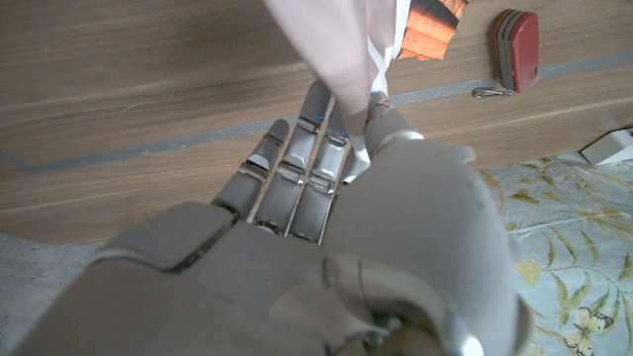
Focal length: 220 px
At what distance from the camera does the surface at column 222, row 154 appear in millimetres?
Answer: 352 mm
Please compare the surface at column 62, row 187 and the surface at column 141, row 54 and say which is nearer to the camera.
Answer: the surface at column 141, row 54
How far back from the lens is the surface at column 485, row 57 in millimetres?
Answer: 288 mm
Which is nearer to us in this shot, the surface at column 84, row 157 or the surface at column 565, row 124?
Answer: the surface at column 84, row 157
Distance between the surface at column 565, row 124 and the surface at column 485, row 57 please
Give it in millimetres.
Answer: 336 mm
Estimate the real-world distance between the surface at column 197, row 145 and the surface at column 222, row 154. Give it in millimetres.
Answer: 37 mm
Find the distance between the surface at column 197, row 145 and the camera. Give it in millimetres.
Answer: 327 mm
